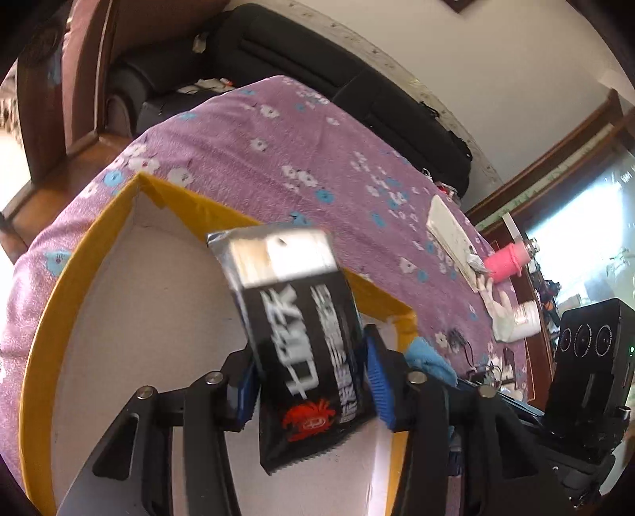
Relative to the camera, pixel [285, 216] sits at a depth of 8.2 in.
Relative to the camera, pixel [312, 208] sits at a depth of 9.6 in.
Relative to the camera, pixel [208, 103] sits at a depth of 9.0 in.
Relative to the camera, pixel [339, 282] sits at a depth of 4.5 in.
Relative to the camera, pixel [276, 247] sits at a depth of 4.4 in.
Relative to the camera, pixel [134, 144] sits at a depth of 5.9 in.
